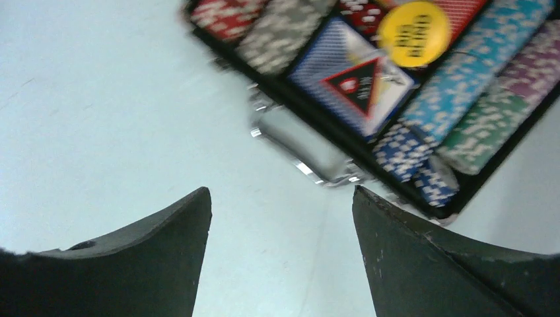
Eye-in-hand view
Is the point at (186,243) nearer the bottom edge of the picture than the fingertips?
yes
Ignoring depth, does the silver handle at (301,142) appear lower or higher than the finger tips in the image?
higher
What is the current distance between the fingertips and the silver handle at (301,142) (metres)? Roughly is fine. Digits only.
0.13
